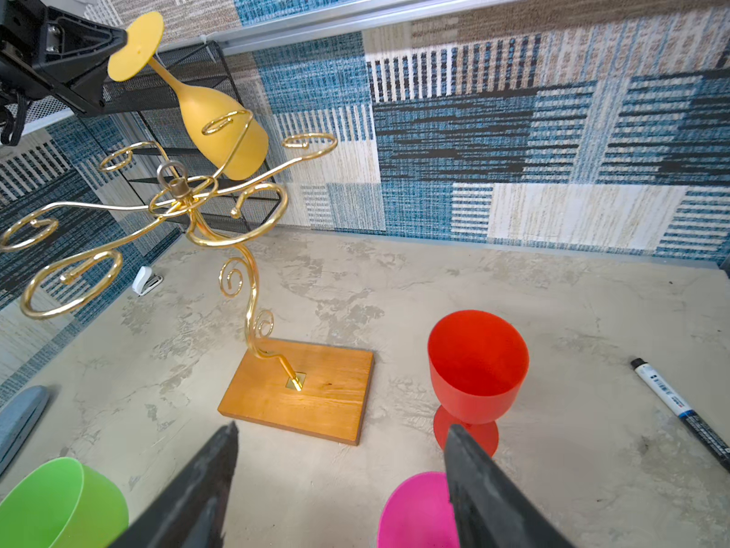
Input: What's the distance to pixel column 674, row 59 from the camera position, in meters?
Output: 0.403 m.
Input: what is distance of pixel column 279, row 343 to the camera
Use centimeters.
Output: 50.4 cm.
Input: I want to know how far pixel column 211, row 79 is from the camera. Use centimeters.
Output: 51.6 cm.
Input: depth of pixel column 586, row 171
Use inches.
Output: 20.2 in.
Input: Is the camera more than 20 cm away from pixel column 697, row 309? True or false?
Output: True.
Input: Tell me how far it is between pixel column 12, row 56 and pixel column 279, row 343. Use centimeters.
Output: 42.8 cm.
